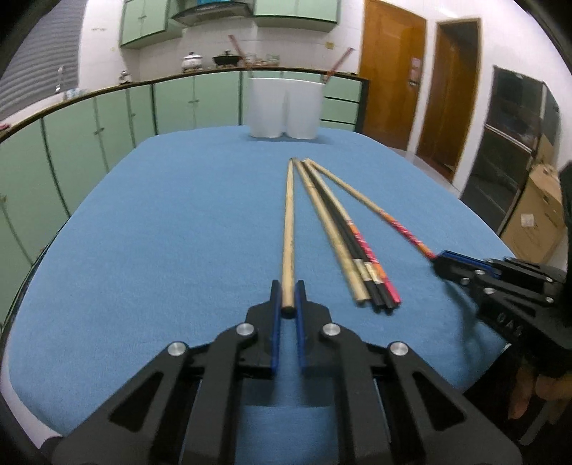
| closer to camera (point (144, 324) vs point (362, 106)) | point (144, 324) |
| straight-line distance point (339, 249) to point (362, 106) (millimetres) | 2174 |
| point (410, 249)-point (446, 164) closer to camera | point (410, 249) |
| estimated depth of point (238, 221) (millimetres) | 189 |
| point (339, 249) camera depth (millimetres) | 161 |
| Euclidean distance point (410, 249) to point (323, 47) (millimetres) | 2692 |
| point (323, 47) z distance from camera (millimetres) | 1792 |
